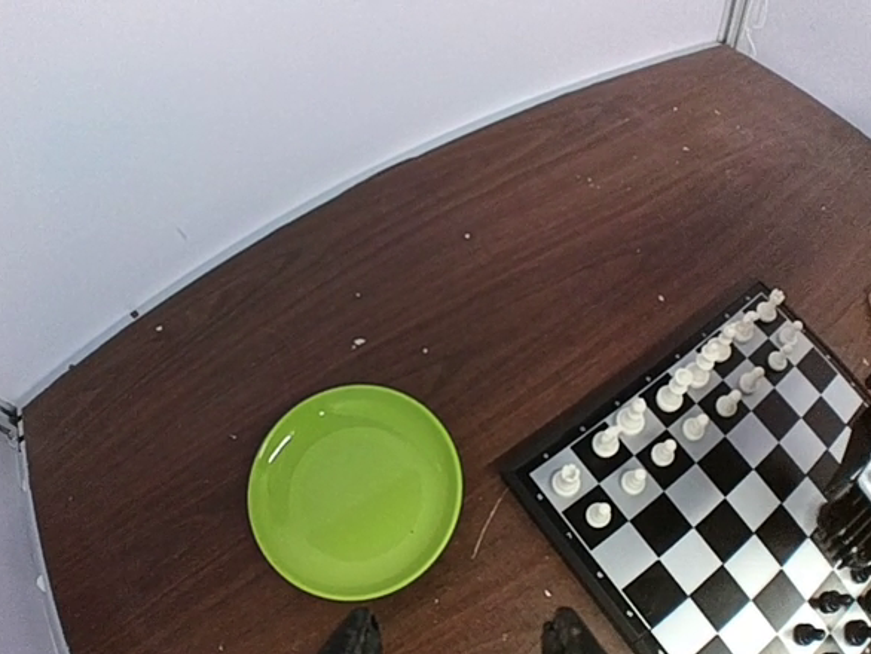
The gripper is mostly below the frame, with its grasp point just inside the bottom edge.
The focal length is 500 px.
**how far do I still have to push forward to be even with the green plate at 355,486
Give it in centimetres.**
21.0 centimetres

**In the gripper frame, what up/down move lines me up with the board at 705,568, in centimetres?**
Down by 14.2 centimetres

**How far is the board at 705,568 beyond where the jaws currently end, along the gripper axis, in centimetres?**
13.9 centimetres

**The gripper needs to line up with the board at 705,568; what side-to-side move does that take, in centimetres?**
Right by 15.6 centimetres

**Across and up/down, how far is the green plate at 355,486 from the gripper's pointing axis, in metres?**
Left by 0.073 metres / down by 0.124 metres

